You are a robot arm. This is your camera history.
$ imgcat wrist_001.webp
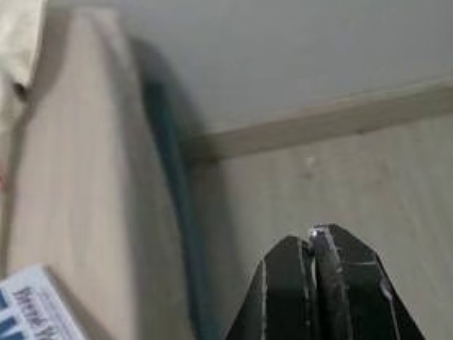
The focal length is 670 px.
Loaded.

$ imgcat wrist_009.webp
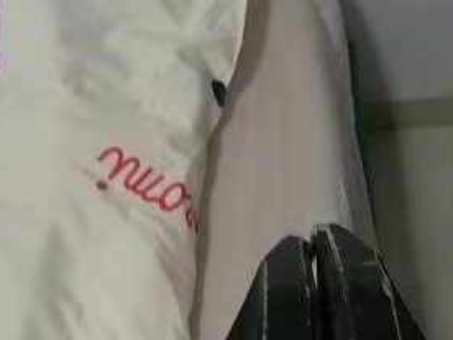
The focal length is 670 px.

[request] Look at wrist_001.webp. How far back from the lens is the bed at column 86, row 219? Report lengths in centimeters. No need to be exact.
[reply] Maybe 61 centimeters.
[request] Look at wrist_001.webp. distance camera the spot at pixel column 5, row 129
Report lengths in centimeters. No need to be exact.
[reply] Maybe 65 centimeters.
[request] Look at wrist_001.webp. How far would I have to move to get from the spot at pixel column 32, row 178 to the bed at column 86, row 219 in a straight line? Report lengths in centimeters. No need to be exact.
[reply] I'd say 8 centimeters.
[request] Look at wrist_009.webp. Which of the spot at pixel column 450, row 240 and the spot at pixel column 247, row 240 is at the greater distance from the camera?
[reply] The farther one is the spot at pixel column 450, row 240.
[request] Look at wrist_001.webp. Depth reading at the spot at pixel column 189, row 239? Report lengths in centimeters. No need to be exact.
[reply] Approximately 84 centimeters.
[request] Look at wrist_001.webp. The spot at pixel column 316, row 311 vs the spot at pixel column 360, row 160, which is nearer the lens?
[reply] The spot at pixel column 316, row 311 is nearer the lens.
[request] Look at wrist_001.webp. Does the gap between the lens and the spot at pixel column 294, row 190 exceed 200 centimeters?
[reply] nope
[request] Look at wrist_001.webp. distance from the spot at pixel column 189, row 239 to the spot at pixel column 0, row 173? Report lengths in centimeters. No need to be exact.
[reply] Straight line: 28 centimeters.
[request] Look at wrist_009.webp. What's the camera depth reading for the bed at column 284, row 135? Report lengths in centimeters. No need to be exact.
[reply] It's roughly 53 centimeters from the lens.
